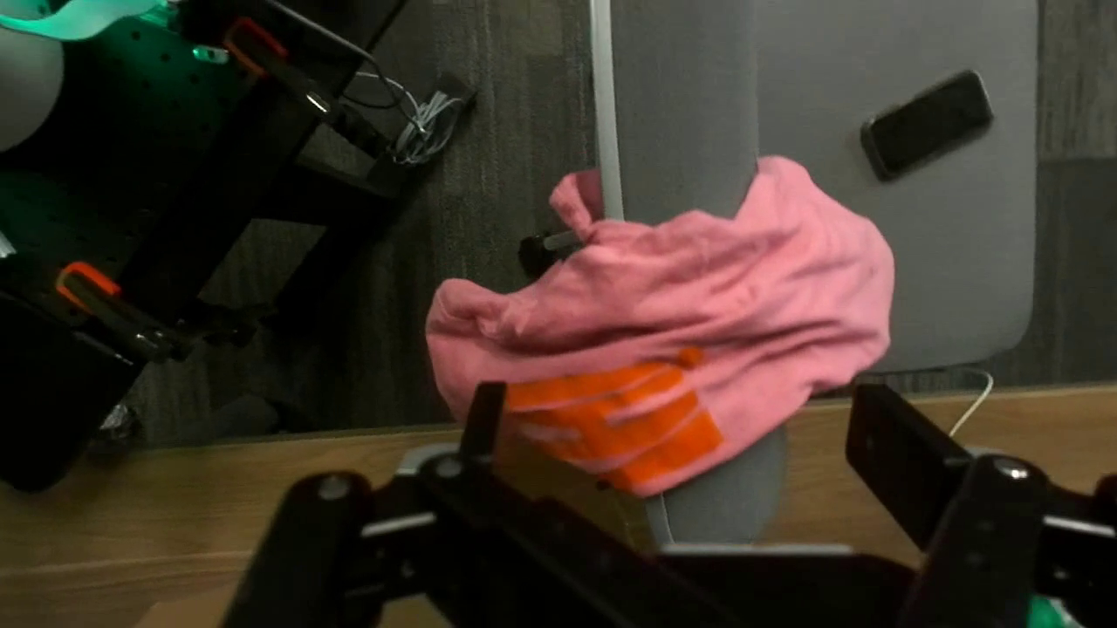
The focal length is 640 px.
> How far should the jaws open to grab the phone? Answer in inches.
3.0 in
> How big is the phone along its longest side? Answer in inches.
6.3 in
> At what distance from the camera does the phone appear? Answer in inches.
30.4 in
